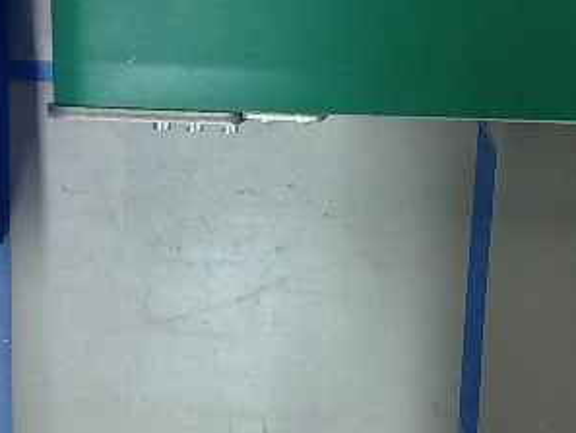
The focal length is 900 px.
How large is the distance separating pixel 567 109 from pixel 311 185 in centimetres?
14.1

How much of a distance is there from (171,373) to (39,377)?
0.07 metres

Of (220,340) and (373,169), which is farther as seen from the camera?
(220,340)

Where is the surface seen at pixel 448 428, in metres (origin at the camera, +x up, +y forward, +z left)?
(-0.110, 0.468, -0.083)

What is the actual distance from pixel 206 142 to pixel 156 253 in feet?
0.20

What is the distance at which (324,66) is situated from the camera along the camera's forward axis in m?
0.37

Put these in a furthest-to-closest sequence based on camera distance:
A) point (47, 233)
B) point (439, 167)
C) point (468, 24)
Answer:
point (47, 233) > point (439, 167) > point (468, 24)

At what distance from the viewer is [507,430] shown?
464 millimetres

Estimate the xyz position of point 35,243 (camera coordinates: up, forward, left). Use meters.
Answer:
(-0.013, 0.476, 0.124)

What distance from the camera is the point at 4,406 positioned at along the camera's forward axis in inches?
19.54

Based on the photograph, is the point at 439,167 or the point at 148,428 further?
the point at 148,428

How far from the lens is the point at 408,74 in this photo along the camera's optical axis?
365 mm

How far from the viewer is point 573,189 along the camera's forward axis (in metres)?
0.43

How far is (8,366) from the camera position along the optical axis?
491 millimetres

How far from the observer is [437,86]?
36.4 cm

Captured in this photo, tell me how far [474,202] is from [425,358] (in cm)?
8.5

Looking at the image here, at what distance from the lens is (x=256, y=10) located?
368 millimetres

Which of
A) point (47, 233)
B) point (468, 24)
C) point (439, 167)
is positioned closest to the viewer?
point (468, 24)

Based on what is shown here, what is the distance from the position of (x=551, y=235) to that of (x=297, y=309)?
0.439 ft

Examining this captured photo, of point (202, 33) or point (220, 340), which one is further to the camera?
point (220, 340)

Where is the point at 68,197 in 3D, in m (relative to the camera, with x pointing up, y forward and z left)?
(0.010, 0.468, 0.107)

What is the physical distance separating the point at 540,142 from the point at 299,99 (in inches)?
5.23

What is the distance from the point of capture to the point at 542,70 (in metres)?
0.36
